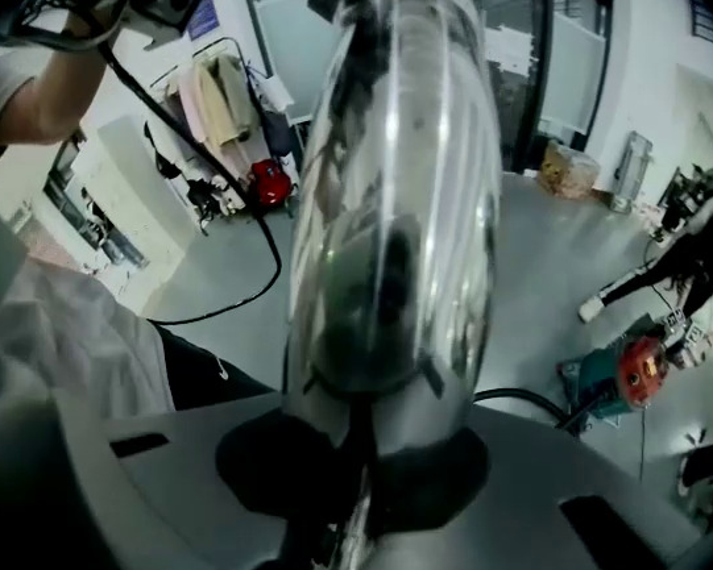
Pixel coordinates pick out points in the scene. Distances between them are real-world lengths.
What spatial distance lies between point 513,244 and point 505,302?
0.551 m

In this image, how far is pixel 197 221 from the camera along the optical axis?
5.827ft

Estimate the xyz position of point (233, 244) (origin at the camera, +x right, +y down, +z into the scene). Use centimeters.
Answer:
(-109.7, -36.9, 160.8)

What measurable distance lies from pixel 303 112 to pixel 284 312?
1.887m

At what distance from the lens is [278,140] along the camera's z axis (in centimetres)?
126.8

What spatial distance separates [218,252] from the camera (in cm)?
157.7

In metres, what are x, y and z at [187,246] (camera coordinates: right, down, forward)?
(-1.797, -0.414, 1.736)

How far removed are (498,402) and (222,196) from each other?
242.6 centimetres

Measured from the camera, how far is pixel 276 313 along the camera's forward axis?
3.674ft

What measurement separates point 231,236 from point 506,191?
2756 mm

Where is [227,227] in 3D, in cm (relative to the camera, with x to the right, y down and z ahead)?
(-132.7, -60.1, 180.5)

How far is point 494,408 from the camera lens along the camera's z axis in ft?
2.258

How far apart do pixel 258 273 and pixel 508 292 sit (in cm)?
163.0

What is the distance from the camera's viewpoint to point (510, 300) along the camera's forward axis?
0.974 m

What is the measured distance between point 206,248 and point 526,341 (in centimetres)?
256.6

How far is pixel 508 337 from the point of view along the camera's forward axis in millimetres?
859

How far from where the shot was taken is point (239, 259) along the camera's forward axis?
4.795 feet

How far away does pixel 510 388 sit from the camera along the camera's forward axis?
0.720 meters
